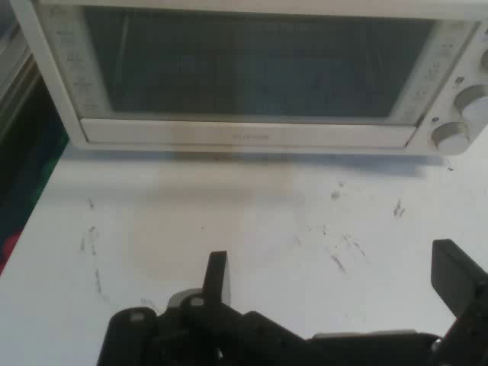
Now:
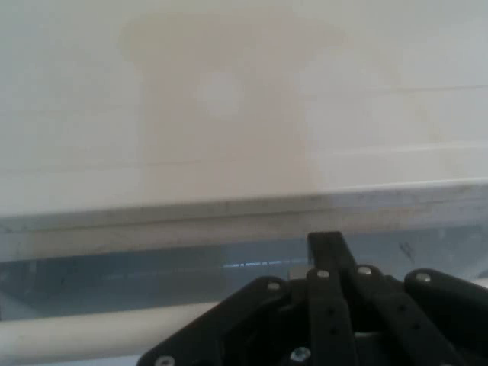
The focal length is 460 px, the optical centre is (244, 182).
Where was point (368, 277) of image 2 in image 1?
on the gripper
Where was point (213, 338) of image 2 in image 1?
on the gripper
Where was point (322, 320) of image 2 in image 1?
on the gripper
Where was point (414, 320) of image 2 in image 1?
on the gripper
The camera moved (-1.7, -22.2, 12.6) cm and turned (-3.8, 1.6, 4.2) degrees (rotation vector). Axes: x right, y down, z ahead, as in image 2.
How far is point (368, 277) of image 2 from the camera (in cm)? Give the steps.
Same point in image 1: it moves with the camera, so can't triangulate
Depth by eye ≈ 13.2 cm
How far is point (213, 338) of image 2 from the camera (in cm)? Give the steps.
Same point in image 1: it moves with the camera, so can't triangulate
Depth by eye ≈ 10.8 cm
